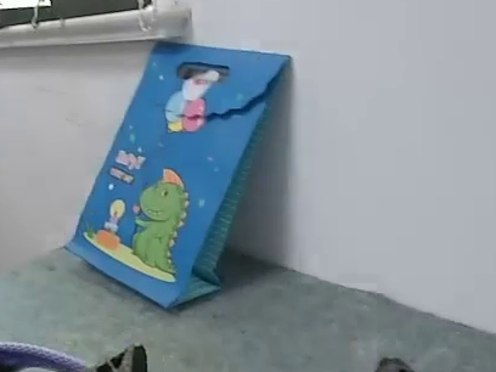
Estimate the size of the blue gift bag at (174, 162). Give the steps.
Physical size ≈ 26.2 cm
Endpoints: (135, 290), (210, 47)
Size in the image = sqrt((210 - 135)^2 + (290 - 47)^2) = 254 px
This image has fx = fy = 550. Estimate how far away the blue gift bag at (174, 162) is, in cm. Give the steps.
Depth = focal length * physical size / size in the image = 550 * 26.2 / 254 = 56.7 cm
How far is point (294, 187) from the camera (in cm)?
55.7
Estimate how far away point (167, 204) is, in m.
0.561
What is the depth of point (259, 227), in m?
0.612
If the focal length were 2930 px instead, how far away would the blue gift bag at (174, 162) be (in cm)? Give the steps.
Depth = focal length * physical size / size in the image = 2930 * 26.2 / 254 = 302.2 cm
